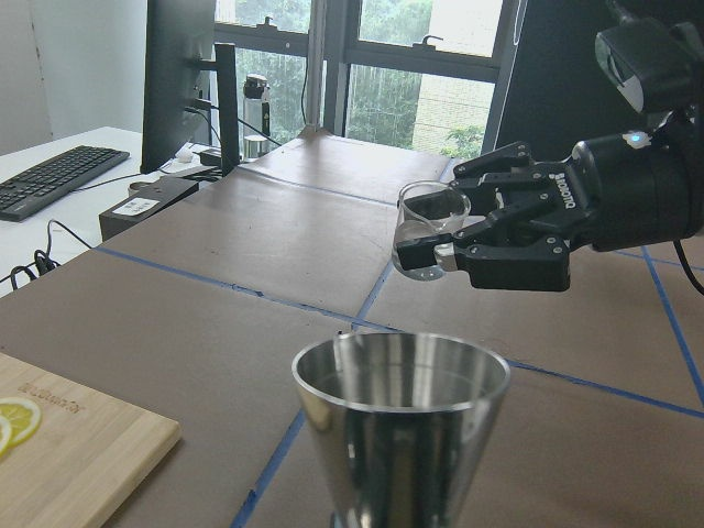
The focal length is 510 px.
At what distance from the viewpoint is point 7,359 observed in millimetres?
494

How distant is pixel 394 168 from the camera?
1187 mm

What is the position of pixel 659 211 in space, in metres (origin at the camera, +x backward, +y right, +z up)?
(-0.272, 0.163, 0.029)

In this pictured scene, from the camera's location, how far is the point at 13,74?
6.573ft

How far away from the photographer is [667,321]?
706 millimetres

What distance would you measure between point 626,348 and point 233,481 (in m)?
0.499

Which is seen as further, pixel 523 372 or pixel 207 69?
pixel 207 69

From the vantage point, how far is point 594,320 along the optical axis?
27.21 inches

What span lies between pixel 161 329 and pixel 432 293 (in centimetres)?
35.7

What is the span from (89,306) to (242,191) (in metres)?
0.421

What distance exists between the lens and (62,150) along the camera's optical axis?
136.4 centimetres

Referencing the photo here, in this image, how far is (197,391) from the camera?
0.505 meters

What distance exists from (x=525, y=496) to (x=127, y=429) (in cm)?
34.2

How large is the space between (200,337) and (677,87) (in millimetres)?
497

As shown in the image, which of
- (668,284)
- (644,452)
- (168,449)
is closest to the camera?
(168,449)

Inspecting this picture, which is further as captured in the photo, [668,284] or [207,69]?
[207,69]

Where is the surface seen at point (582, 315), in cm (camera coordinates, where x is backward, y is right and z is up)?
(-70.0, 31.4, -6.6)

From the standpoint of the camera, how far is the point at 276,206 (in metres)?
0.929

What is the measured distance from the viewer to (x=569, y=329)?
26.25 inches

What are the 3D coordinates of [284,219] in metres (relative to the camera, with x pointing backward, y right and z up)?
(-0.880, -0.117, 0.082)

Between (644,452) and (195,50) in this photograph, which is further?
(195,50)

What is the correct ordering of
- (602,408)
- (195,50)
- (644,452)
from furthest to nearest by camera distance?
1. (195,50)
2. (602,408)
3. (644,452)

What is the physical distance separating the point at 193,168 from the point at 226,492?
97.6 cm
